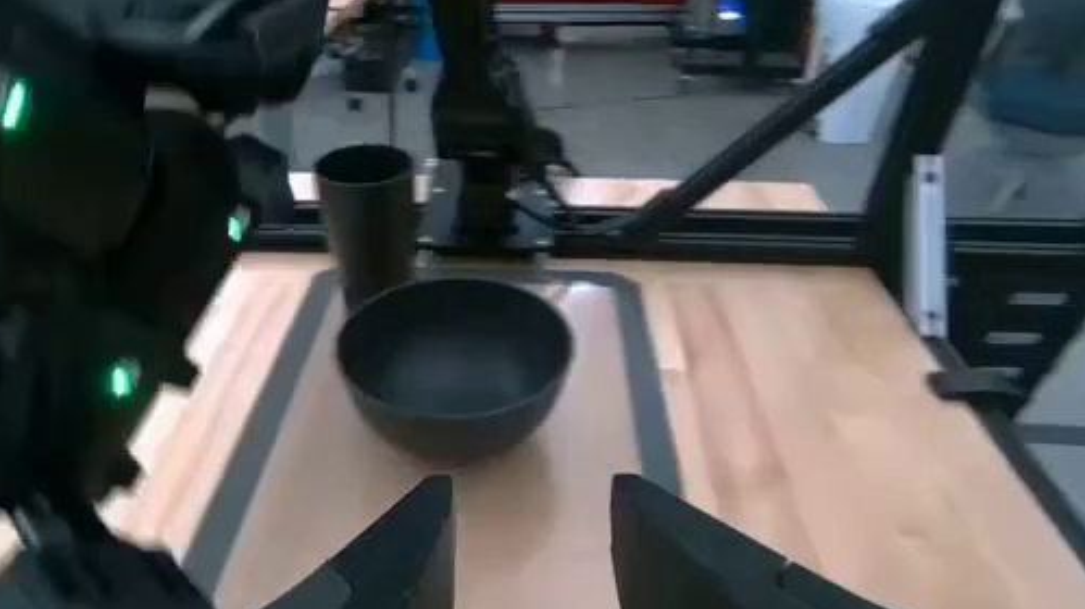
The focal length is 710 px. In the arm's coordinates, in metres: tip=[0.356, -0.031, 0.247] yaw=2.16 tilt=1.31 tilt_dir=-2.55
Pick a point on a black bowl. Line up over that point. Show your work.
Black bowl: pixel (455, 346)
Where the gripper would land: below the image
Error right in the image ≈ -0.023 m
Error up in the image ≈ 0.354 m
Image right, in the arm's axes = (cos(yaw), sin(yaw)) = (cos(2.16), sin(2.16)) = (-0.556, 0.831)
Image up, in the arm's axes = (-sin(yaw), cos(yaw)) = (-0.831, -0.556)
Move = error right · image right + error up · image up = -0.023 · (-0.556, 0.831) + 0.354 · (-0.831, -0.556) = (-0.281, -0.216) m
New position = tip + move = (0.356, -0.031) + (-0.281, -0.216) = (0.075, -0.247) m
Distance to move = √((-0.281)² + (-0.216)²) = 0.354 m
Lined up to begin with (within 0.02 m)? 0.354 ≥ 0.02, so no
